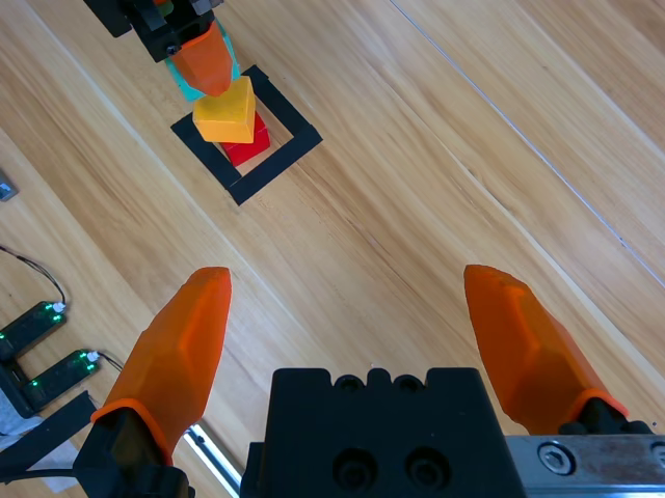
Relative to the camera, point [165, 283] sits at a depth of 361 mm.
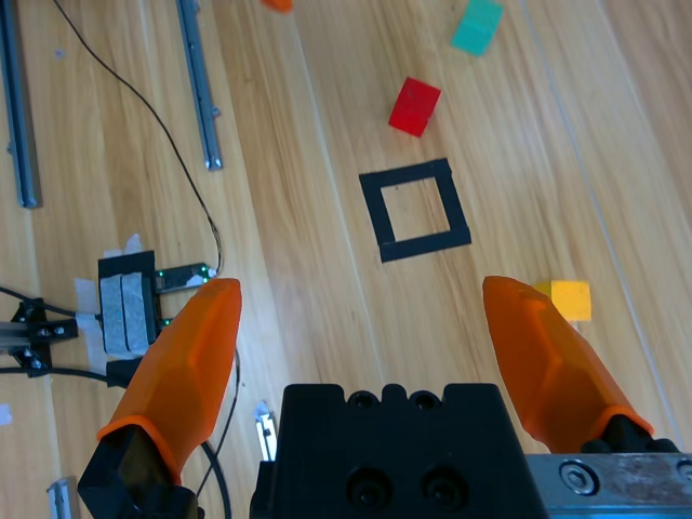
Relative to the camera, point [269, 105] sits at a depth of 475 mm.
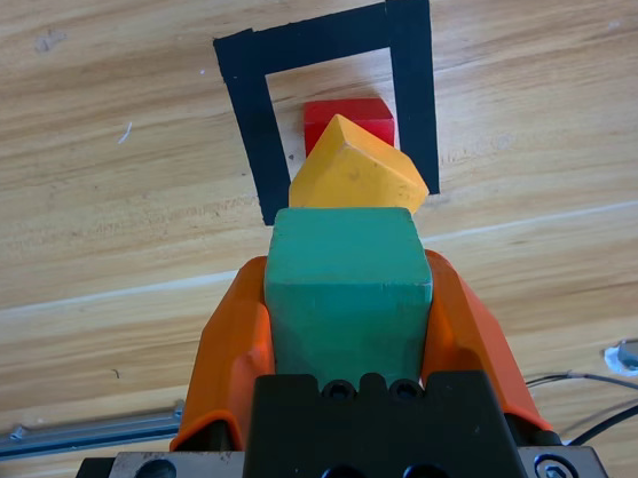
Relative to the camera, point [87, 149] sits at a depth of 240 mm.
